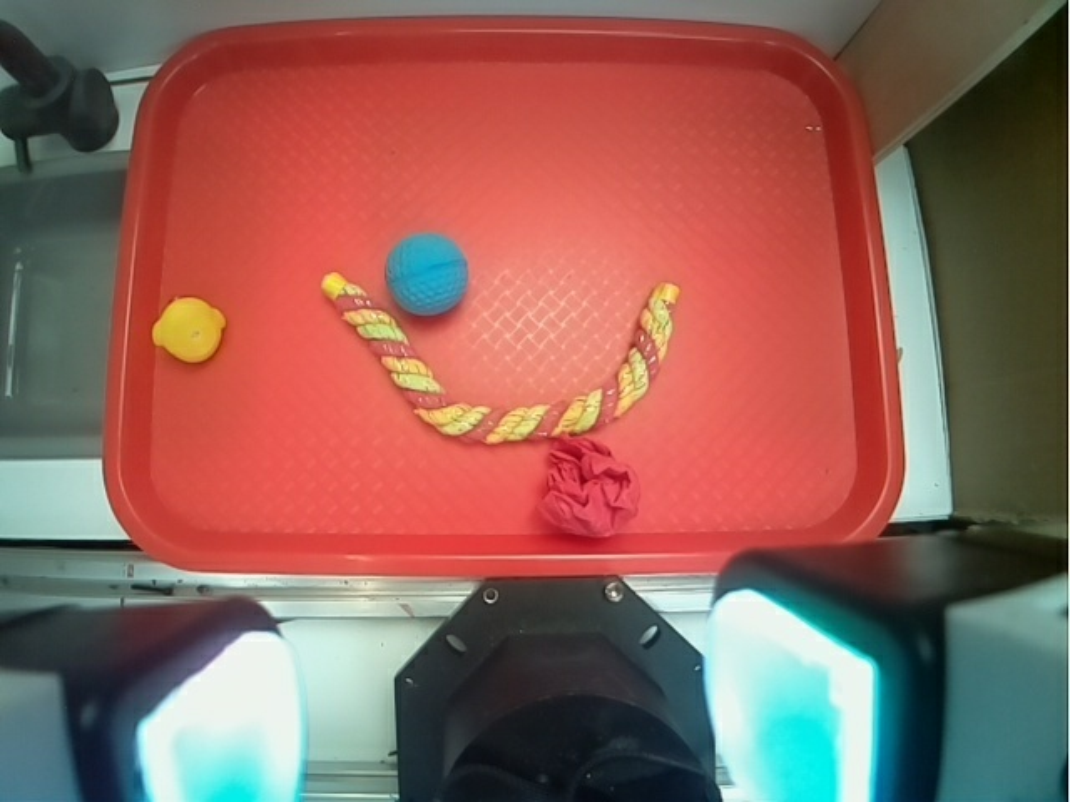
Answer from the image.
what's the real distance the ball located at x=428, y=274 to the tray located at x=502, y=99
Answer in millimetres. Answer in JSON. Answer: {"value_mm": 127}
Width across the duck, please. Answer in millimetres. Answer in JSON. Answer: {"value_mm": 31}
Can you estimate how far the duck located at x=189, y=328 is from the wad located at x=587, y=488 in millimetres? Answer in JSON. Answer: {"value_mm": 208}
For my lab report, what is the width of the ball in millimetres? Answer in JSON. Answer: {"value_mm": 38}
Which of the two, the ball or the tray, is further from the camera? Answer in JSON. Answer: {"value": "tray"}
